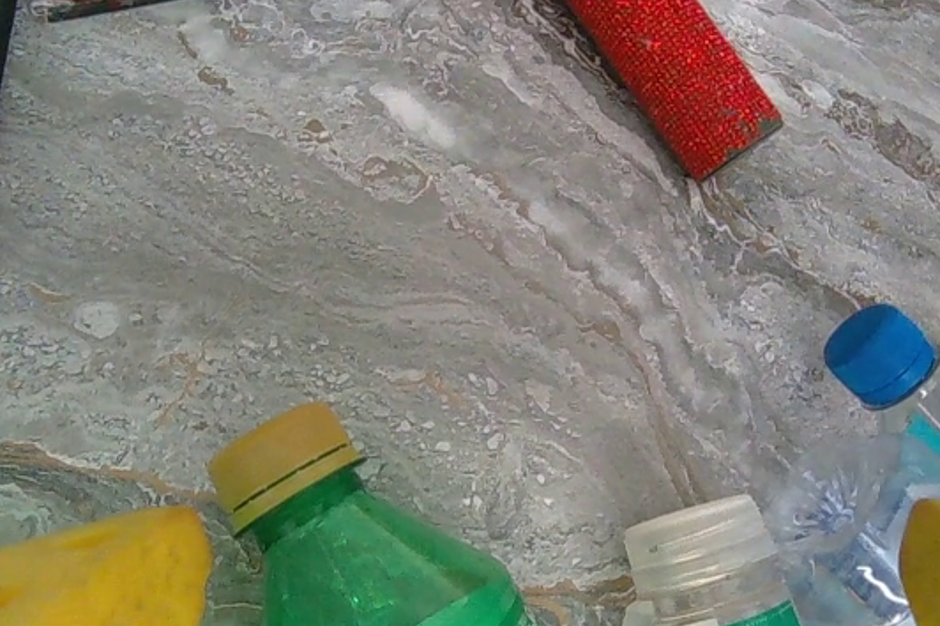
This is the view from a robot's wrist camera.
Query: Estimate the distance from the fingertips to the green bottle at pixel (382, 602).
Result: 6.3 centimetres
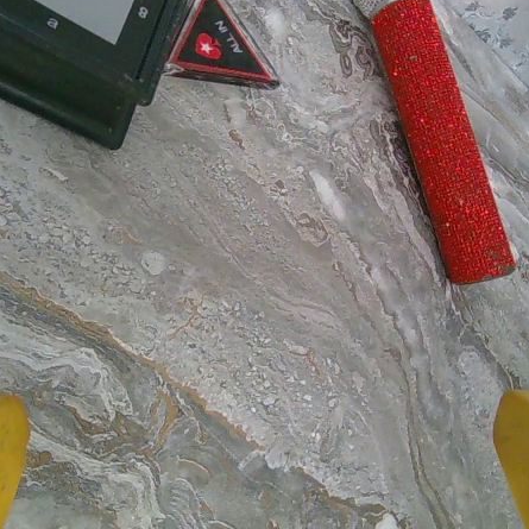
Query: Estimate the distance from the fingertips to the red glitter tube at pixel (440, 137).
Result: 25.2 centimetres
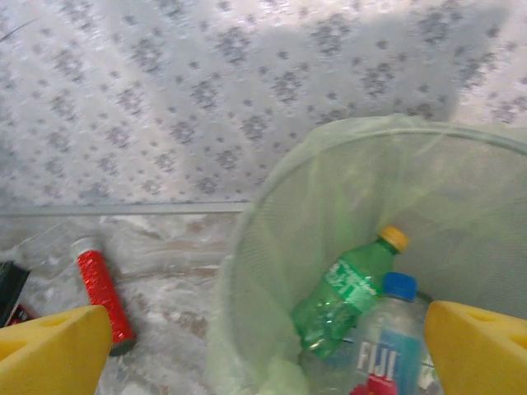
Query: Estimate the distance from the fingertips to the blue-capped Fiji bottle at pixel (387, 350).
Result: 24.1 centimetres
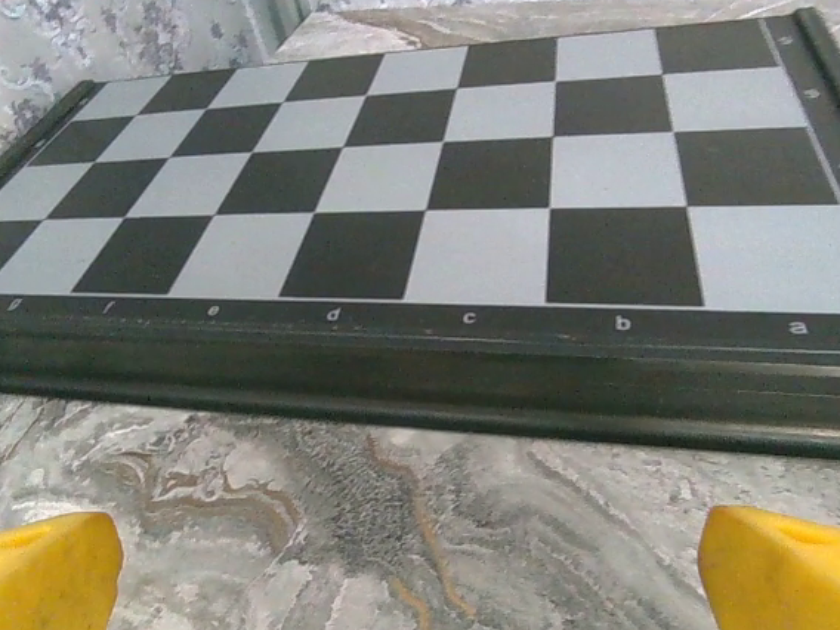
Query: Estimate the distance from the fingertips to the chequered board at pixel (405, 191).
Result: 13.5 centimetres
